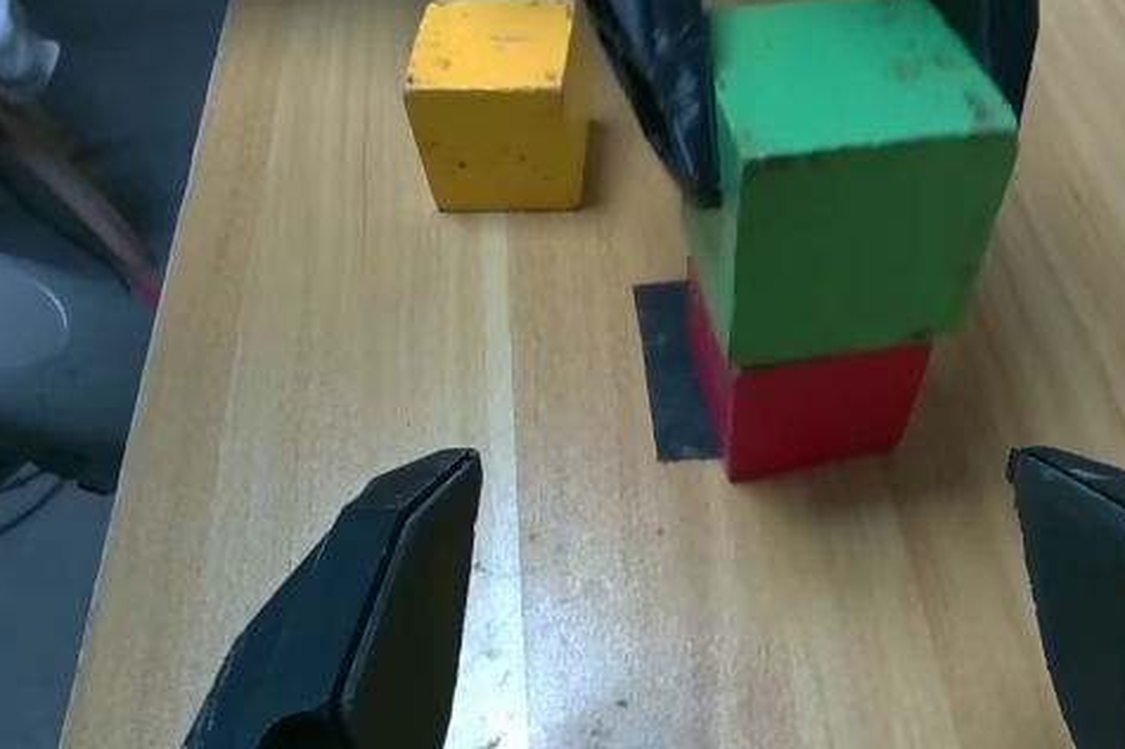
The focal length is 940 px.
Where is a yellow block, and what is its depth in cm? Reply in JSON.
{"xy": [500, 72], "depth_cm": 22.7}
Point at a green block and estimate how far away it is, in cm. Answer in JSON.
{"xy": [868, 138], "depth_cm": 12.6}
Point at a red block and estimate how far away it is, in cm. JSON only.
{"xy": [837, 408], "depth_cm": 19.1}
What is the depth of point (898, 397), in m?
0.191
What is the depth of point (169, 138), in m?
1.320
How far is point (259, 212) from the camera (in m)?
0.256
